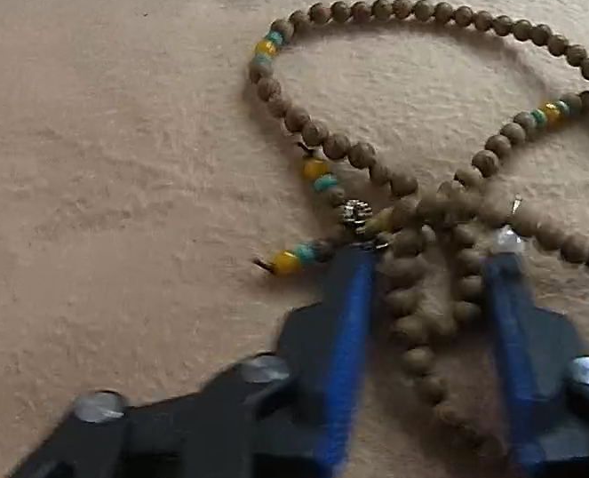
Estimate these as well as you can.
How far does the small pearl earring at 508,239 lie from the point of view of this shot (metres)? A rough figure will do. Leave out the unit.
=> 0.12
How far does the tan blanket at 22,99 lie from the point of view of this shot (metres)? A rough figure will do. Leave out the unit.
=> 0.15
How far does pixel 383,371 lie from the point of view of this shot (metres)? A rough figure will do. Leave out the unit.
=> 0.11
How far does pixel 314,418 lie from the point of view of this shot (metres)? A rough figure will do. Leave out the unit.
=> 0.08
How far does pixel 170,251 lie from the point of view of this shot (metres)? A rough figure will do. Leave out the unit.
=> 0.13
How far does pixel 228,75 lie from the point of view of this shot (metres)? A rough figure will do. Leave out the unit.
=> 0.15
